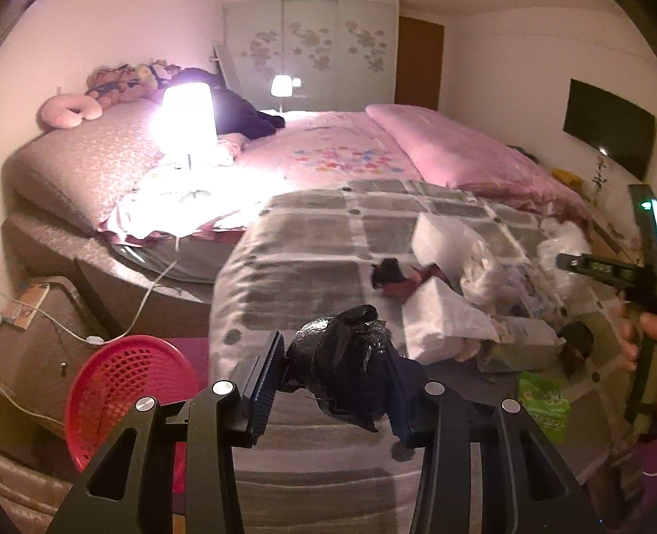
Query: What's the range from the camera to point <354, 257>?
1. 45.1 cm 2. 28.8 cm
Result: 2
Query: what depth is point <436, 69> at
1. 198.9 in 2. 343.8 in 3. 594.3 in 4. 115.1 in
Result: 4
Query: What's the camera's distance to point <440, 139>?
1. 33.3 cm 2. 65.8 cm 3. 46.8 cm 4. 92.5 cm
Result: 4
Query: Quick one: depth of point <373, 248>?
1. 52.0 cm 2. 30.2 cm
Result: 2
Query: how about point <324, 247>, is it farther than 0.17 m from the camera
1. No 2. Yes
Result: 2
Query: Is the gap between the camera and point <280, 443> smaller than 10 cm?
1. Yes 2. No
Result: 2
